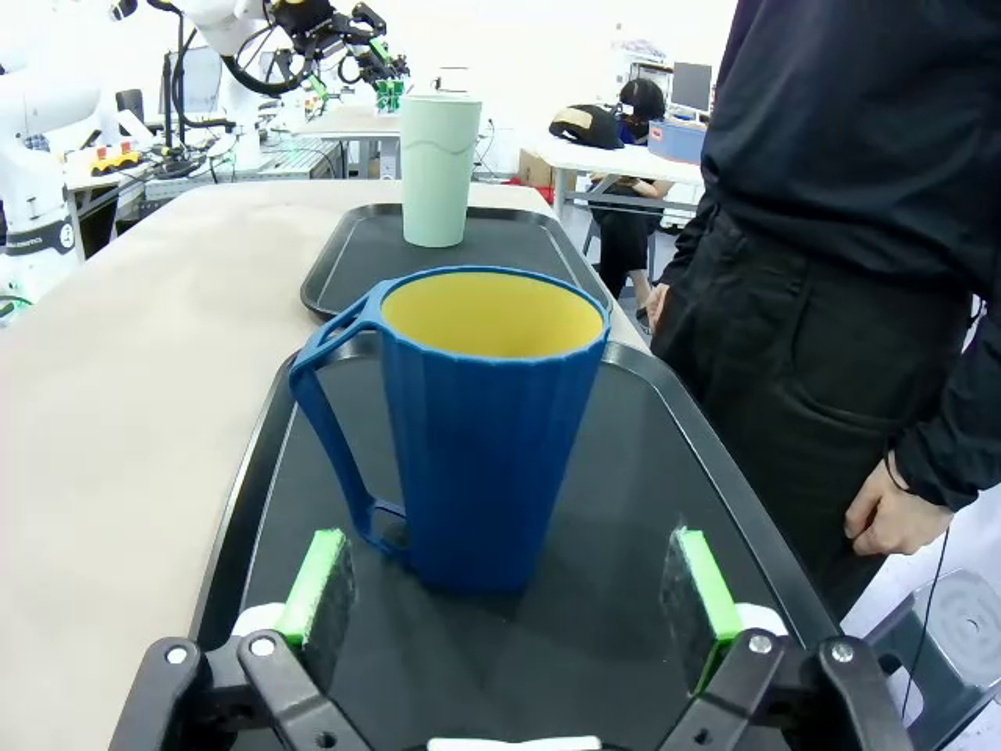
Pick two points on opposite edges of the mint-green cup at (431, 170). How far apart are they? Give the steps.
True size ≈ 7.2 cm
Endpoints: (402, 170), (471, 170)
Size in the image = 471 - 402 = 69 px
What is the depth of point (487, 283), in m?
0.205
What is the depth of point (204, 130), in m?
2.024
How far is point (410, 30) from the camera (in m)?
3.813
